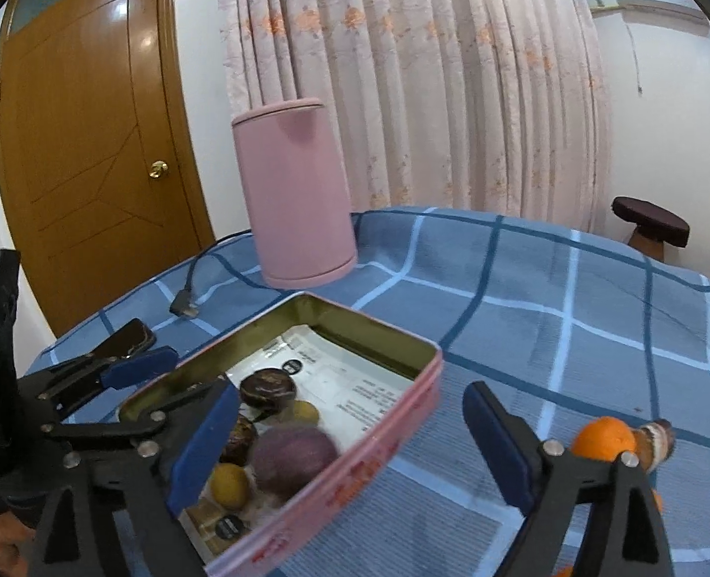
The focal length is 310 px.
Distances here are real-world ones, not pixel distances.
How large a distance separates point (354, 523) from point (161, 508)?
132 mm

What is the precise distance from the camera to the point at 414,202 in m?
1.211

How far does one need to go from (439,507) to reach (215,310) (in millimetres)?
330

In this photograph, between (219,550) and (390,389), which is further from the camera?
(390,389)

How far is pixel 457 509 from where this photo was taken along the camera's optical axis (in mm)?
133

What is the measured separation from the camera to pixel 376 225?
0.442 m

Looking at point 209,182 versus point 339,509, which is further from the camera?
point 209,182

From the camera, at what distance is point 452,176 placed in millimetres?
1203

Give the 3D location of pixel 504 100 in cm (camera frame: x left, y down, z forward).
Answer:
(-69.0, -87.3, 108.7)

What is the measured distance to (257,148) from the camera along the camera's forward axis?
307mm

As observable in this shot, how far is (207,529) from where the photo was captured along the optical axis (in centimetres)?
12.6

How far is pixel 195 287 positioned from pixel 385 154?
90.1 centimetres

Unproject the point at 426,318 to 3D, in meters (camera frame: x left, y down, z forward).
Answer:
(-0.071, 0.030, 0.298)

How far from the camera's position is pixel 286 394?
0.660 feet

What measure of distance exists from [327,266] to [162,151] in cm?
87.4

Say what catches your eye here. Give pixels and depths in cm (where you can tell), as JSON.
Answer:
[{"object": "purple fruit", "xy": [294, 455], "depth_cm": 13.2}, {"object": "pink tin", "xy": [358, 447], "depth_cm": 13.7}, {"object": "table", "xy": [557, 320], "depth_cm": 25.3}, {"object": "orange", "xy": [602, 440]}]

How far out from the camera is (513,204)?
4.390 ft

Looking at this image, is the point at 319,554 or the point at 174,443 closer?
the point at 174,443
